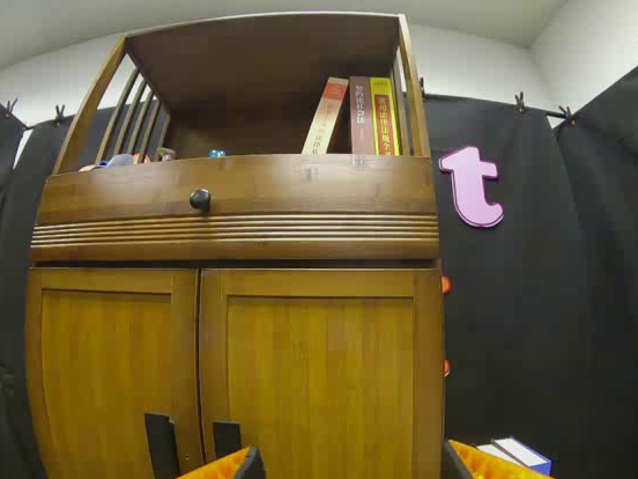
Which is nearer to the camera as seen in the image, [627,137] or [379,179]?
[379,179]

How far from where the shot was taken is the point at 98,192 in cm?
45.8

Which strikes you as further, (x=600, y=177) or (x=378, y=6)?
(x=378, y=6)

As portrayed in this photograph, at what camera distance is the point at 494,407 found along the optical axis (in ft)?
2.656

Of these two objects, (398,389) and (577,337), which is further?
(577,337)

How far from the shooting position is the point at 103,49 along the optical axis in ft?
5.814

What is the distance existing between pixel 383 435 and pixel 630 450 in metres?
0.919

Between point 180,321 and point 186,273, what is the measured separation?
0.064 meters

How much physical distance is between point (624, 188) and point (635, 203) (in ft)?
0.229

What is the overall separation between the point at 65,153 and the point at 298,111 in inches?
24.51

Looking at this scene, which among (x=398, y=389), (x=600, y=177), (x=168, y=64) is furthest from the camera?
(x=600, y=177)

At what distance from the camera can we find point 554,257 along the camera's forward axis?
938 mm

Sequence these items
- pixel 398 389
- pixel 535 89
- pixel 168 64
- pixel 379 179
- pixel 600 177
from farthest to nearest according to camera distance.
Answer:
pixel 535 89, pixel 600 177, pixel 168 64, pixel 379 179, pixel 398 389

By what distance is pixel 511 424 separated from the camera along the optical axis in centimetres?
78.6

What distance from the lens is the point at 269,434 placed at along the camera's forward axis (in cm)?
36.2

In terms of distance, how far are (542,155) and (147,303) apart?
1246 mm

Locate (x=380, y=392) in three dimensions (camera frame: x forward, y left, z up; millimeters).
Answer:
(374, -68, -192)

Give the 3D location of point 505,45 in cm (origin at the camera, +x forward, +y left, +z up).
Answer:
(201.8, -125.6, 159.0)

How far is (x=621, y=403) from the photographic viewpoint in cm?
68.2

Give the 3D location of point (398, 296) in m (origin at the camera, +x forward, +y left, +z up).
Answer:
(0.403, -0.089, -0.072)

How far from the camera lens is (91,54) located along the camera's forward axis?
69.15 inches

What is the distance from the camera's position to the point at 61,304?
1.330ft

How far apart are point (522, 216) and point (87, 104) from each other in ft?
3.784
